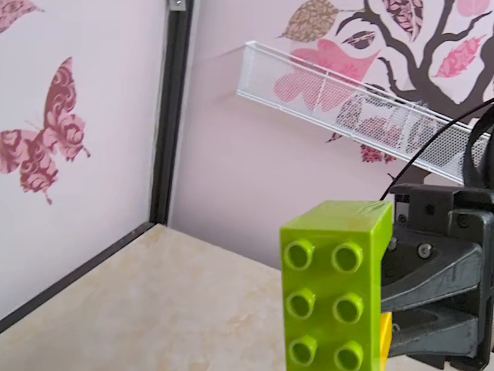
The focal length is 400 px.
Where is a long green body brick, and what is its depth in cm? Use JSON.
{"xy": [336, 239], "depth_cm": 12.6}
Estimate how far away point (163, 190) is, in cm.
84.0
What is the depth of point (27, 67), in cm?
48.6
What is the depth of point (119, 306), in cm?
60.1
